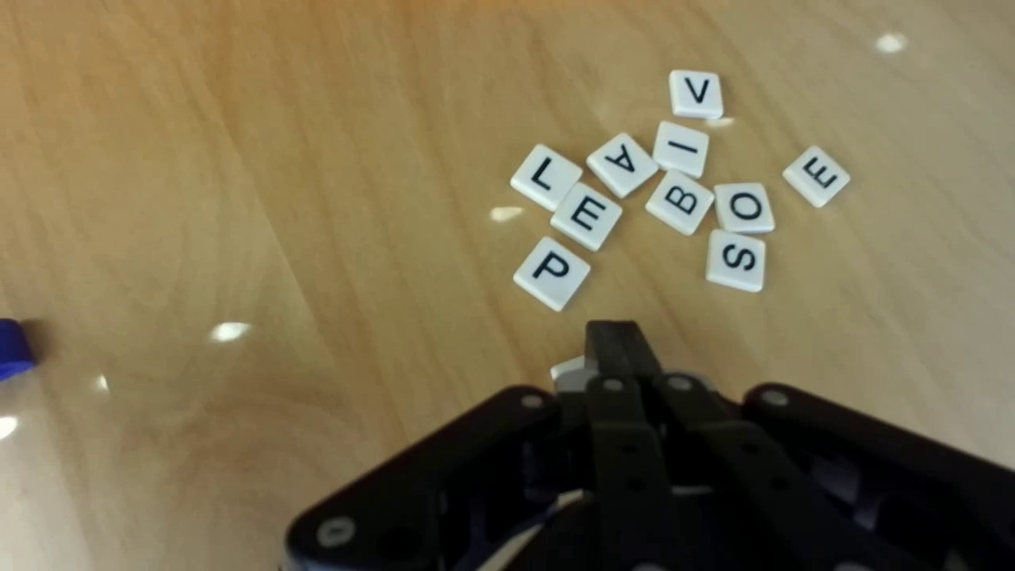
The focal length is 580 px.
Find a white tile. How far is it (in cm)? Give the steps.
Location: (815, 175)
Edge pixels: (798, 158), (835, 194)
Size in the image = sqrt((835 - 798)^2 + (194 - 158)^2) = 52 px
Physical size: about 1.8 cm
Depth = focal length * physical size / size in the image = 580 * 1.8 / 52 = 20.1 cm
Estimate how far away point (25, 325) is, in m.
0.167
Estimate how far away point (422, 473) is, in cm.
9.9
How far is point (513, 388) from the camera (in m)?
0.123
